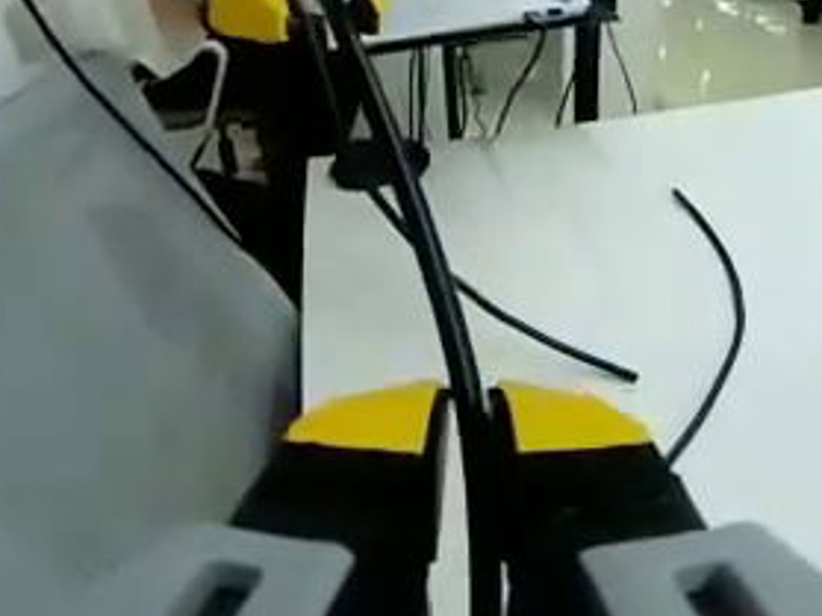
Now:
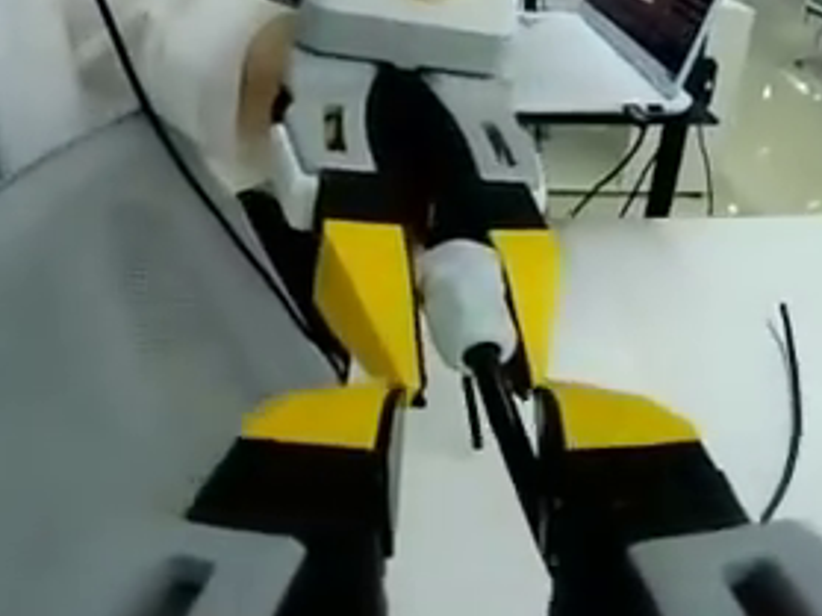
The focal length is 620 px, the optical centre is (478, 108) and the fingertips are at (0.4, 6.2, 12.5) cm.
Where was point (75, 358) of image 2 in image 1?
[41, 287]
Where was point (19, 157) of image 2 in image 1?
out of view
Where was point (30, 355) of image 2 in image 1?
[1, 284]
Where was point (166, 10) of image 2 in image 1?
out of view
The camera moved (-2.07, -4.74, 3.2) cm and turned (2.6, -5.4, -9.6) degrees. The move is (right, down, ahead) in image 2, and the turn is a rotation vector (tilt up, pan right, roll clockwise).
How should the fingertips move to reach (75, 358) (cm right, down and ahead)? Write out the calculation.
Same point in image 1: (41, 287)
Lens distortion: too large to triangulate
Depth ≈ 20.8 cm
Right of the camera ≈ -17.2 cm
Down from the camera ≈ 10.7 cm
From the fingertips = (right, down, depth) − fingertips = (-17.2, 10.7, 20.8) − (0.4, 6.2, 12.5) = (-17.6, 4.5, 8.3) cm
Between the fingers? no
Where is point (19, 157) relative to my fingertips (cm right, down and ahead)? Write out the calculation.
Same point in image 1: out of view, so can't triangulate
Depth ≈ 22.9 cm
Right of the camera ≈ -21.2 cm
Down from the camera ≈ 2.3 cm
From the fingertips = (right, down, depth) − fingertips = (-21.2, 2.3, 22.9) − (0.4, 6.2, 12.5) = (-21.6, -3.9, 10.4) cm
Between the fingers? no
